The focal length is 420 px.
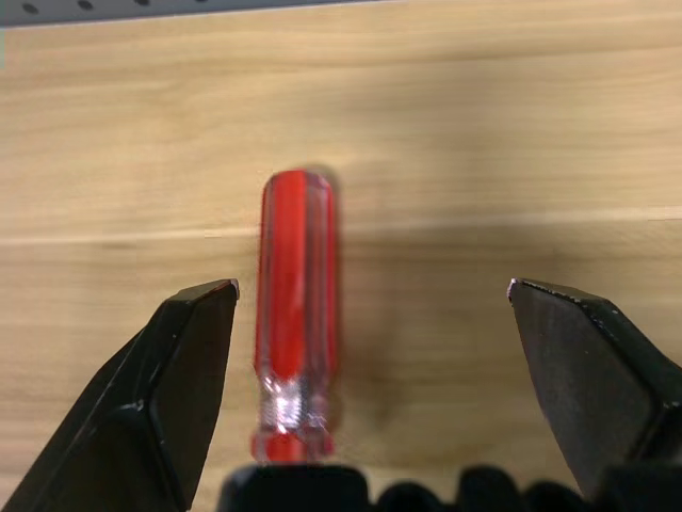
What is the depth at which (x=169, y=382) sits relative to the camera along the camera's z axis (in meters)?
0.065

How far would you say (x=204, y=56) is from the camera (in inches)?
7.83

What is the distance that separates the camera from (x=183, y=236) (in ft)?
0.561

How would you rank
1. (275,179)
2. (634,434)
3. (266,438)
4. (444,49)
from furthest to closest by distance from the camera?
1. (444,49)
2. (275,179)
3. (266,438)
4. (634,434)

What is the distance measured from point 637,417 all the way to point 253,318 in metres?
0.123

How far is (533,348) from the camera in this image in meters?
0.094

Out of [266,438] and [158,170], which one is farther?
[158,170]

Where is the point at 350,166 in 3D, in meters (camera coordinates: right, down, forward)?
(0.004, -0.038, 0.174)

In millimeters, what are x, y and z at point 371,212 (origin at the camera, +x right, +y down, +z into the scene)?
(12, -18, 167)

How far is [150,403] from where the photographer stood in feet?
0.199

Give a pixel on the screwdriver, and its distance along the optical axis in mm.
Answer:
[295,321], 130 mm

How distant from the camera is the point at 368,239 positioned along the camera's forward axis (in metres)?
0.164

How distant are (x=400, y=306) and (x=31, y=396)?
140mm

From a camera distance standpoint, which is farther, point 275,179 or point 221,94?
point 221,94

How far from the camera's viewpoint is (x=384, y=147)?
0.175m

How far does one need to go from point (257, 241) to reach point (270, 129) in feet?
0.172

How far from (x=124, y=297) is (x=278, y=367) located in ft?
0.259

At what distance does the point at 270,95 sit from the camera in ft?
0.619
